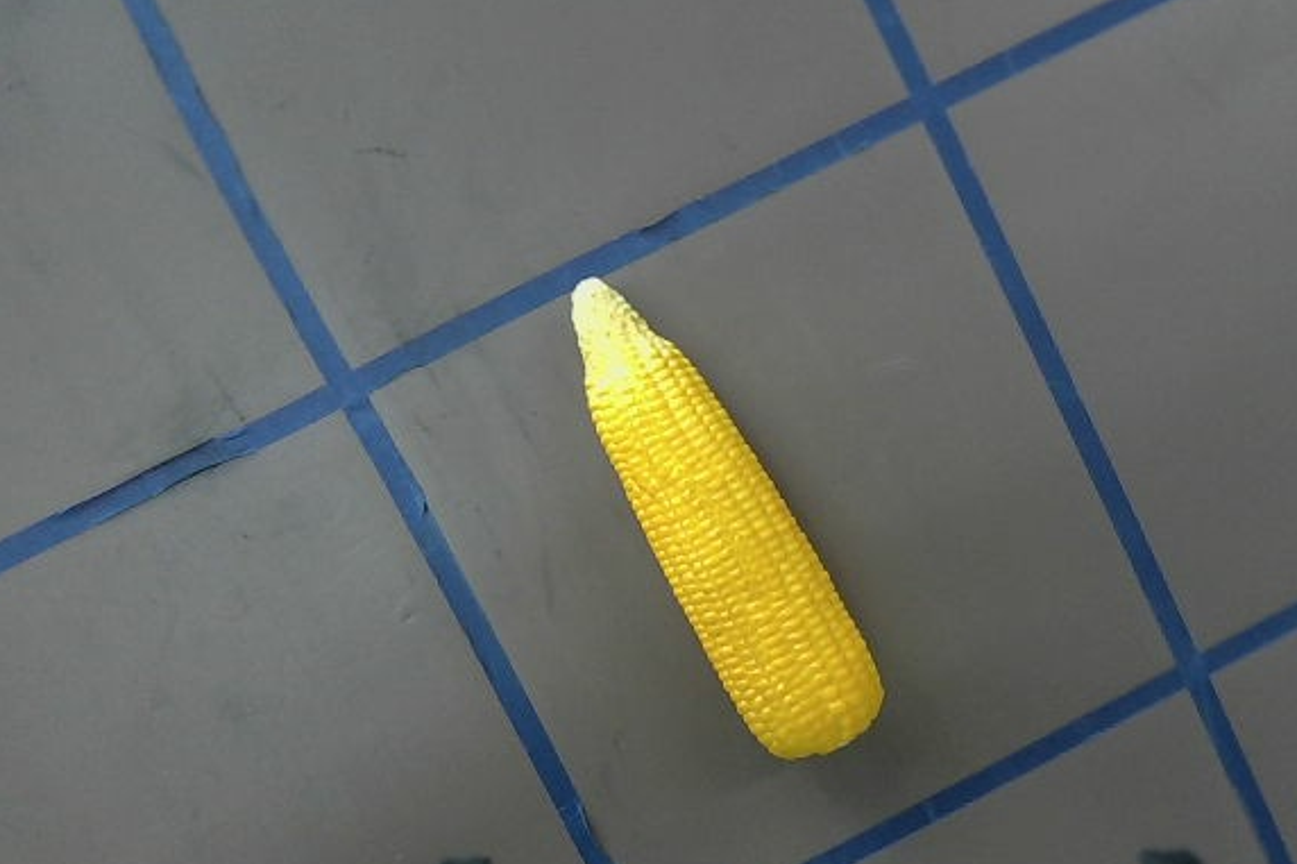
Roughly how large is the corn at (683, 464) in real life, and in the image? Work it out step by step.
True size ≈ 18.2 cm
Edges: (582, 281), (840, 745)
Apparent size = sqrt((840 - 582)^2 + (745 - 281)^2) = 531 px
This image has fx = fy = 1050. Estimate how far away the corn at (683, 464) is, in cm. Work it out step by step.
Depth = focal length * true size / apparent size = 1050 * 18.2 / 531 = 36.0 cm
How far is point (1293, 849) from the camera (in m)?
0.416
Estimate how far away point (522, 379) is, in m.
0.385
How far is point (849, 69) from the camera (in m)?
0.388
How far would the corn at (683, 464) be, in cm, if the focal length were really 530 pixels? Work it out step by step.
Depth = focal length * true size / apparent size = 530 * 18.2 / 531 = 18.2 cm
